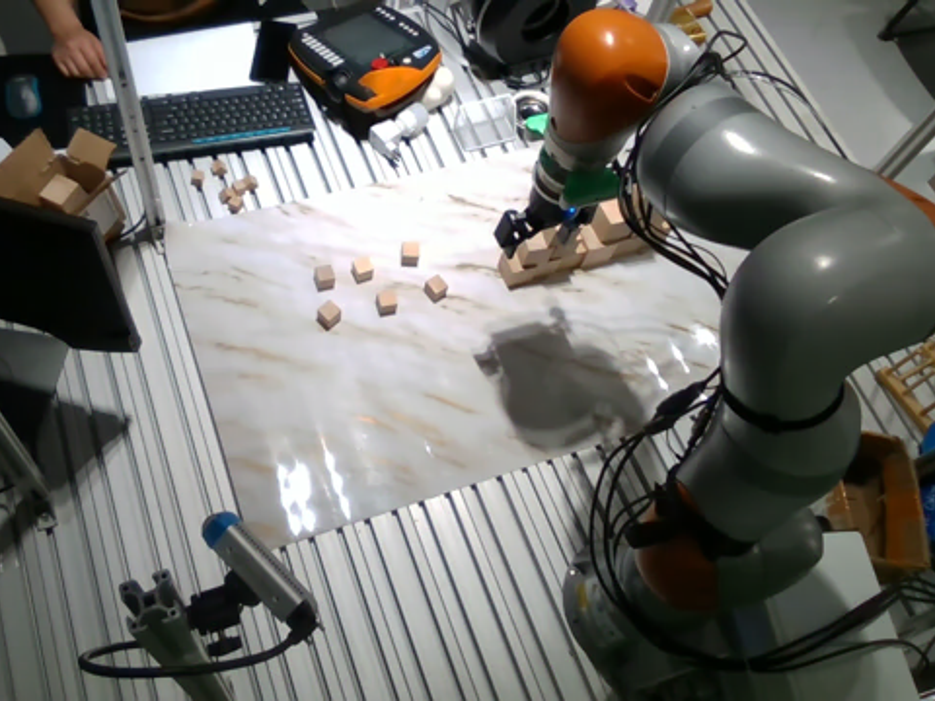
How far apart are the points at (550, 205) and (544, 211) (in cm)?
1.7
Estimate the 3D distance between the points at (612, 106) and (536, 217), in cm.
27.5
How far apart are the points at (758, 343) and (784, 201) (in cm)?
16.4
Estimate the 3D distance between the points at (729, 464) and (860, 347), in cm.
20.8
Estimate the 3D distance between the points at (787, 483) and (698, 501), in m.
0.10
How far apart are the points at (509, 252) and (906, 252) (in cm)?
65.7
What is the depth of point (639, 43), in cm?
95.1
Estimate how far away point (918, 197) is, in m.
0.76
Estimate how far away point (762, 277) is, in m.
0.72
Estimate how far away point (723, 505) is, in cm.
89.7
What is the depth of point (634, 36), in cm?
95.0
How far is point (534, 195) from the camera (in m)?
1.21
